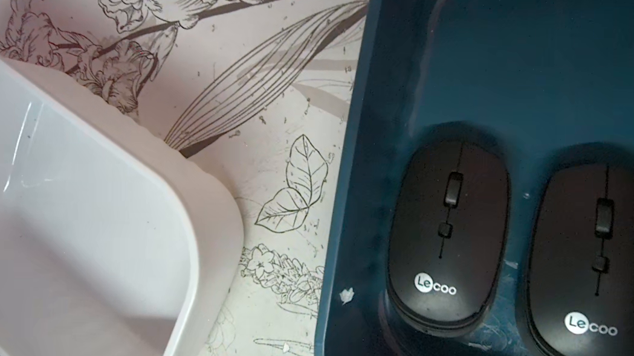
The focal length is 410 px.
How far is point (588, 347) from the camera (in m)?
0.182
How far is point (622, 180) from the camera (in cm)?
18.7
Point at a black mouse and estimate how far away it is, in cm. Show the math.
Location: (448, 229)
Edges: (392, 228), (502, 246)
Apparent size = sqrt((502 - 392)**2 + (246 - 228)**2) = 111 px
True size ~ 5.5 cm
Depth = focal length * true size / apparent size = 410 * 5.5 / 111 = 20.3 cm
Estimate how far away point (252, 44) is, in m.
0.265
